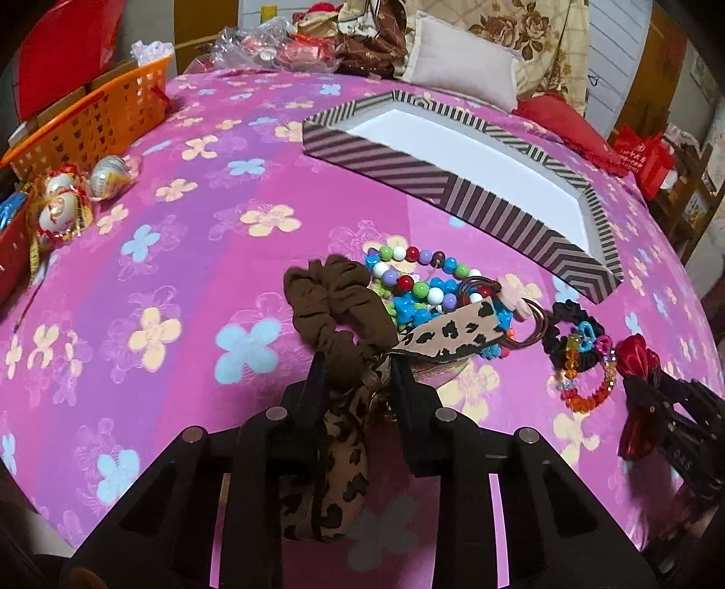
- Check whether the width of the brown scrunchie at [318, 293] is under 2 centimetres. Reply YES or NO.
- NO
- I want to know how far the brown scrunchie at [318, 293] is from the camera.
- 5.5 inches
